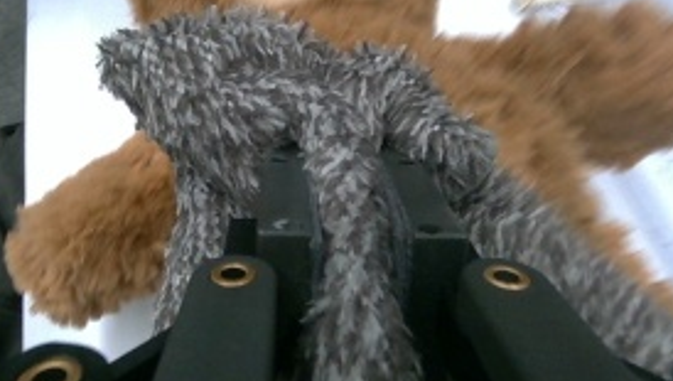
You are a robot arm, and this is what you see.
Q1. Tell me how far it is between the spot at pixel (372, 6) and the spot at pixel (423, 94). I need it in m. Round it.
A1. 0.10m

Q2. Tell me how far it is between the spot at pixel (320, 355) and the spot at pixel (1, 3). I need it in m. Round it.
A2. 1.46m

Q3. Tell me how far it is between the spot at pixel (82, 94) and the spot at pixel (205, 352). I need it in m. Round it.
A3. 0.26m

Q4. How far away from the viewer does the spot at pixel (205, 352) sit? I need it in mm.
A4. 56mm

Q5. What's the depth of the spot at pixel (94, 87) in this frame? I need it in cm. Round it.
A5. 28cm

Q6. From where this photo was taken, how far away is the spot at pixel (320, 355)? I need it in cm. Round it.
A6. 7cm

